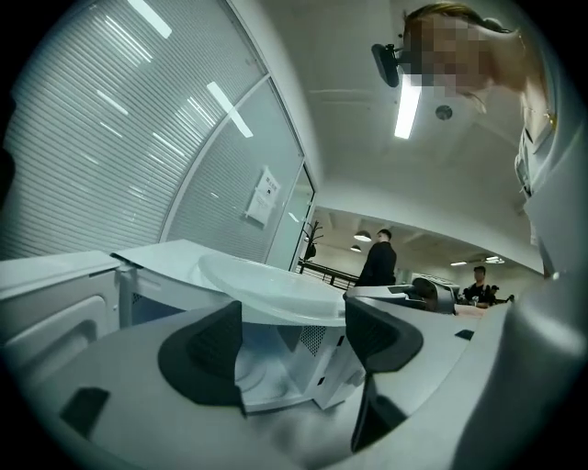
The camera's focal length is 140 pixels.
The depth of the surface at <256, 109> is 82.9 centimetres.
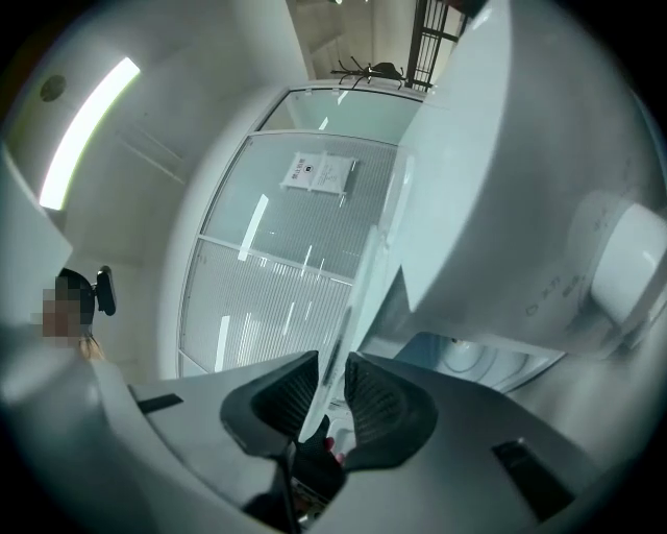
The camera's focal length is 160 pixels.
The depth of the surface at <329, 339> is 88.3 centimetres.
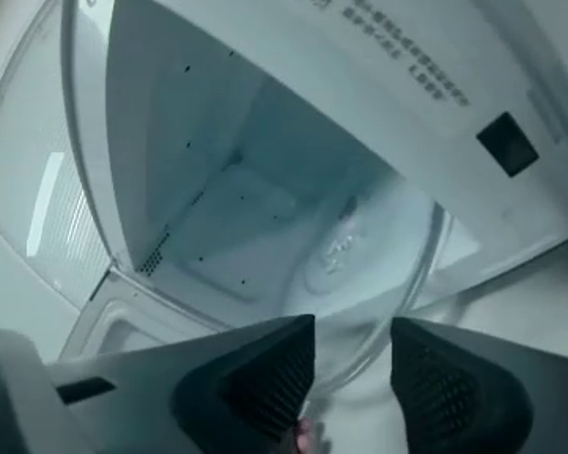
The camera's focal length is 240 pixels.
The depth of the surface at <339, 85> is 6.6 centimetres.
